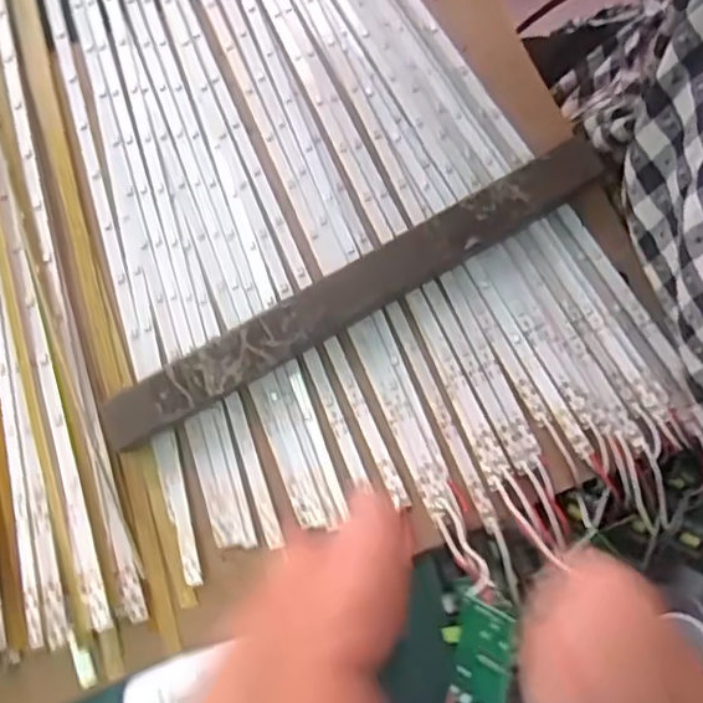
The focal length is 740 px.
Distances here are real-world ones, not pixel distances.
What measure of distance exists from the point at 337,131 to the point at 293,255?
0.196 ft

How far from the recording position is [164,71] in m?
0.326

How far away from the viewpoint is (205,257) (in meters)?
0.309

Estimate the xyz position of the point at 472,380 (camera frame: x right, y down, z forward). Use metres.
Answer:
(0.048, 0.011, 0.293)

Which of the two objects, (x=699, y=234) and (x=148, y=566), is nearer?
(x=699, y=234)

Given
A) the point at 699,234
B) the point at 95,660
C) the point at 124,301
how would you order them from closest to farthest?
the point at 699,234 → the point at 95,660 → the point at 124,301

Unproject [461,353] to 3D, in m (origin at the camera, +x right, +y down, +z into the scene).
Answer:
(0.044, 0.000, 0.295)

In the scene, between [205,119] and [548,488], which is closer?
[548,488]

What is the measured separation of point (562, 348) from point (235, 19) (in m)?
0.208

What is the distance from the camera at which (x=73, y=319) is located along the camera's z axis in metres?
0.297

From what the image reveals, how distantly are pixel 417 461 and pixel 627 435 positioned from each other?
8.2 centimetres

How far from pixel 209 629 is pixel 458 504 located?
0.333 ft

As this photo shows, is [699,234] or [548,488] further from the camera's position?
[548,488]

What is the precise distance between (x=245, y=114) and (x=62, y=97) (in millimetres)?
85

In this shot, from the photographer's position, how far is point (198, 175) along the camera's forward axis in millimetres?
316

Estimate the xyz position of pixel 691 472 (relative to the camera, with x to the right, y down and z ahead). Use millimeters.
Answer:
(139, 49, 308)

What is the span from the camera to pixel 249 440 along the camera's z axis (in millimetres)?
293

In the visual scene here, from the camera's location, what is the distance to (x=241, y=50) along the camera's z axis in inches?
12.87

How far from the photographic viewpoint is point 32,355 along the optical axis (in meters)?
0.291

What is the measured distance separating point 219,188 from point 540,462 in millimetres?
175

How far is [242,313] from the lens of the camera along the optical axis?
30.2 centimetres

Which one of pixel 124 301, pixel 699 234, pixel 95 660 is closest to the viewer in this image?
pixel 699 234

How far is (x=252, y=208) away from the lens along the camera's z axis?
0.312 metres
